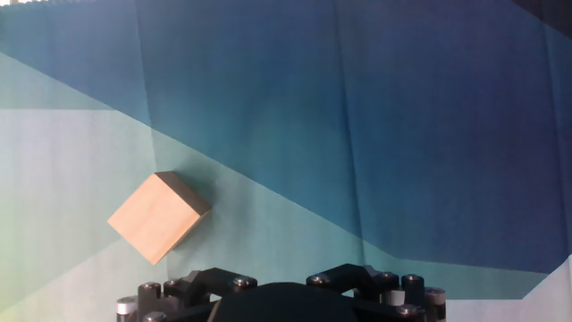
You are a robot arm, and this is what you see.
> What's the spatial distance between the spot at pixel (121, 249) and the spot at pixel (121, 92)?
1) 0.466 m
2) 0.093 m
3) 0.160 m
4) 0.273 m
3) 0.160 m
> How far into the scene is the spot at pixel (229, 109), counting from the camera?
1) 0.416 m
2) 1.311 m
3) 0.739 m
1) 0.416 m
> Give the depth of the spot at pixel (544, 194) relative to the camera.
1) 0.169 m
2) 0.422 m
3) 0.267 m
2) 0.422 m
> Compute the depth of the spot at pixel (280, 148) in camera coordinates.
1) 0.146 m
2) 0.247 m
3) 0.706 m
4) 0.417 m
4) 0.417 m
